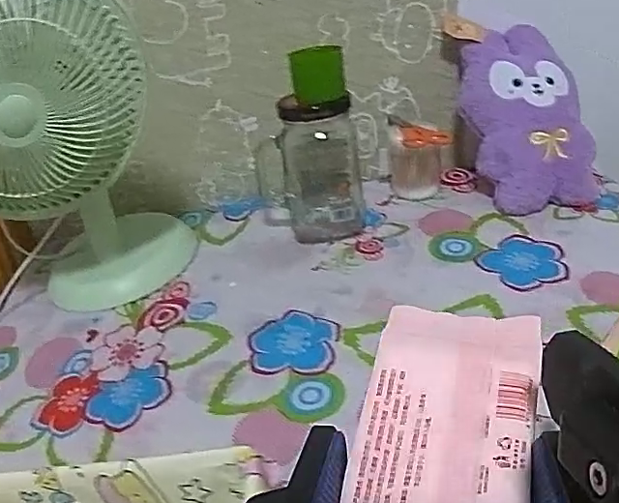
Can you estimate how far the floral table @ (273, 292) is from the small jar @ (418, 162), in inches?
8.8 inches or so.
Estimate how far from the lens the small jar @ (418, 162) is. Use inches.
Roughly 24.9 inches.
What's the camera depth reading for the pink tissue pack @ (447, 466), in inches?
4.4 inches, roughly.
Between the purple plush rabbit @ (529, 118) and the green desk fan @ (31, 118), which is nearer the lens?
It looks like the green desk fan is nearer.
closest to cam between the spot at pixel (479, 475) and the floral table @ (273, 292)?
The spot at pixel (479, 475) is nearer.
